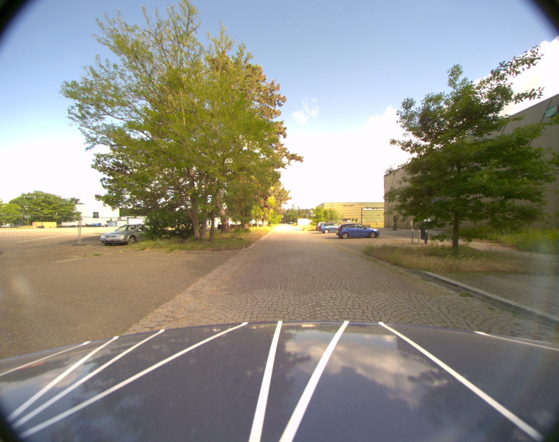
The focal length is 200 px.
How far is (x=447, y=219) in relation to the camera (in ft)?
24.1

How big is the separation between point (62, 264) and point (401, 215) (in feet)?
49.3

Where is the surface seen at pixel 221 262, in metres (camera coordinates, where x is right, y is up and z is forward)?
(-2.54, -1.70, 8.46)

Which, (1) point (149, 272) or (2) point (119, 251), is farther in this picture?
(2) point (119, 251)

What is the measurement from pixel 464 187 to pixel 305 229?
3221 cm

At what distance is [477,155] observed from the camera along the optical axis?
591cm

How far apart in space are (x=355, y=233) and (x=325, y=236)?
16.1ft

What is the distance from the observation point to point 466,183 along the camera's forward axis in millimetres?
6185

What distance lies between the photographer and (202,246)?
12.0m

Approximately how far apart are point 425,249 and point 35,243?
27.9m

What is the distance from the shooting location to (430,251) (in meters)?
9.72

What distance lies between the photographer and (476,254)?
855 centimetres

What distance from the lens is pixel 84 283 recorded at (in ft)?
17.8

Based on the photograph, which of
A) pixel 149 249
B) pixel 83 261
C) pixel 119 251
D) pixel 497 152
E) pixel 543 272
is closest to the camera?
pixel 543 272

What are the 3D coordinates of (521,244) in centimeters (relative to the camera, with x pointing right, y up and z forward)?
(1263, -113, 1031)

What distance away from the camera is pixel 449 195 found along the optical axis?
668 centimetres

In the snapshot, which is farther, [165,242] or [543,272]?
[165,242]

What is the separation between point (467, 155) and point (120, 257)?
15565 millimetres

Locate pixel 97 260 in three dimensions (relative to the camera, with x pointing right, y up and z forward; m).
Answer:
(-8.55, -1.73, 9.18)

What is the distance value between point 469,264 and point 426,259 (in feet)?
6.39

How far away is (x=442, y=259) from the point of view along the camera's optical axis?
25.8 feet

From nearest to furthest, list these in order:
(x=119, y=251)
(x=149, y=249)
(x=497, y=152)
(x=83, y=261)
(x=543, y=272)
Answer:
1. (x=543, y=272)
2. (x=497, y=152)
3. (x=83, y=261)
4. (x=149, y=249)
5. (x=119, y=251)

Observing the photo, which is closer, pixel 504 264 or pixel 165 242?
pixel 504 264
